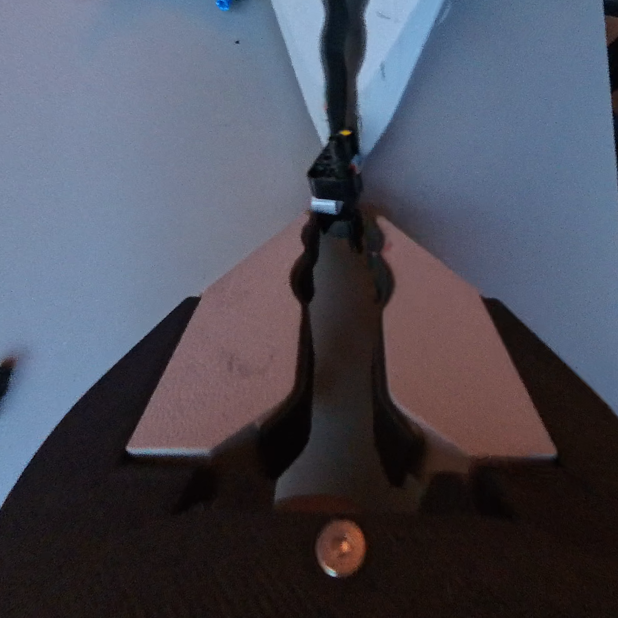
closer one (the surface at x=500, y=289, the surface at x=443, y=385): surface at x=443, y=385
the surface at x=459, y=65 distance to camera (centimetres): 17.3
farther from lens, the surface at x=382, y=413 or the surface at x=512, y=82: surface at x=512, y=82
